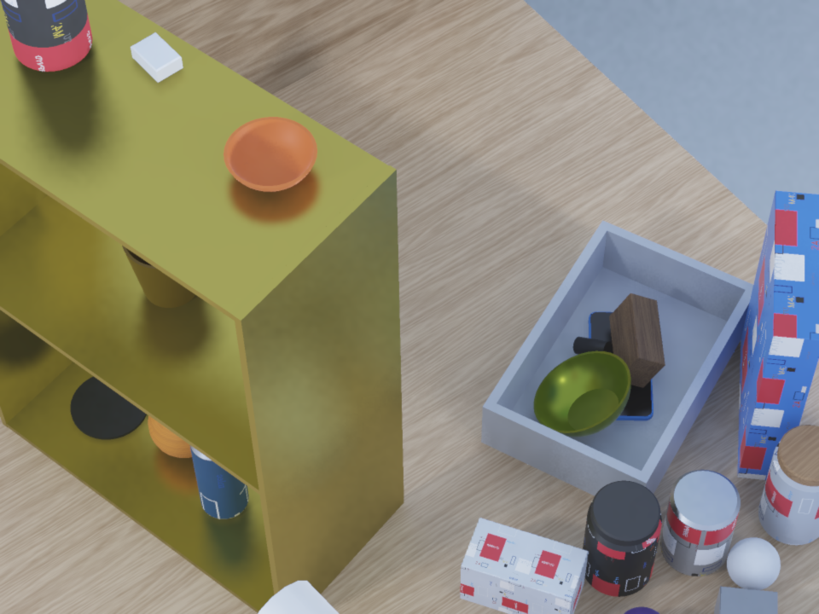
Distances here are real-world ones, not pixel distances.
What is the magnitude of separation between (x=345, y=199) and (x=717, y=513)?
0.602 m

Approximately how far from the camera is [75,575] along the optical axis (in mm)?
2095

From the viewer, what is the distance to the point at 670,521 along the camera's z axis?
203.2 cm

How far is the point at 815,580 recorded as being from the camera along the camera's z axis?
82.03 inches

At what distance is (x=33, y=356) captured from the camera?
85.50 inches

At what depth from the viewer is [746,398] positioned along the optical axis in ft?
7.033

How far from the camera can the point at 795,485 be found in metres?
2.011

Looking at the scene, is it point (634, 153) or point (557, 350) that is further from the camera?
point (634, 153)

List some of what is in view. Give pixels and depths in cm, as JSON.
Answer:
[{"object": "jar", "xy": [622, 538], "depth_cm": 197.3}, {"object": "bowl", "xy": [583, 394], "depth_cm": 221.3}]

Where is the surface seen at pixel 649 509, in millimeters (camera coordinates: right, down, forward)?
(249, 210, 1992)

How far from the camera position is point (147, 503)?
2.138 m

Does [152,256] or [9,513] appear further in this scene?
[9,513]

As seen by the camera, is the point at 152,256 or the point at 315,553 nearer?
the point at 152,256

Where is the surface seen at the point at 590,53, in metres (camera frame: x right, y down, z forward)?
(0.321, -0.450, 3.405)

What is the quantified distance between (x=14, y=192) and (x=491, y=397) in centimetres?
56.6

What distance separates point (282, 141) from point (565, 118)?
2.806ft

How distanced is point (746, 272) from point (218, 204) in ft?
2.902

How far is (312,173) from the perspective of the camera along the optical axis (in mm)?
1670
